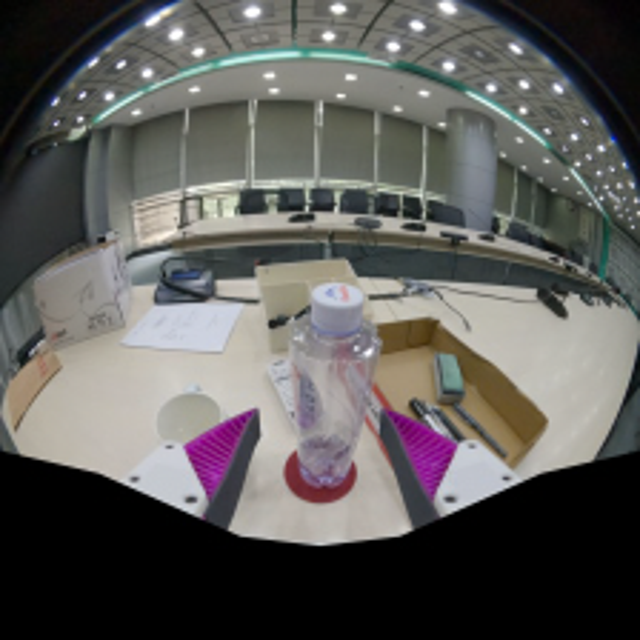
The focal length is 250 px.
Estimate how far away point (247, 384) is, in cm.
39.8
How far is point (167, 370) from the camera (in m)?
0.41
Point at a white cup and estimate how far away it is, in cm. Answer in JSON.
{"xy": [192, 412], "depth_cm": 24.9}
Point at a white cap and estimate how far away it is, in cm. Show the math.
Pixel: (335, 307)
Edges: (312, 308), (361, 308)
Size in pixels = 361 - 312 = 49 px
Actual size ~ 2.8 cm
Distance = focal length * actual size / size in pixels = 250 * 2.8 / 49 = 14.3 cm
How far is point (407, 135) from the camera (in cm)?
435.3
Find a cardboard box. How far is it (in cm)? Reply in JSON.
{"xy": [404, 364], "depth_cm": 45.2}
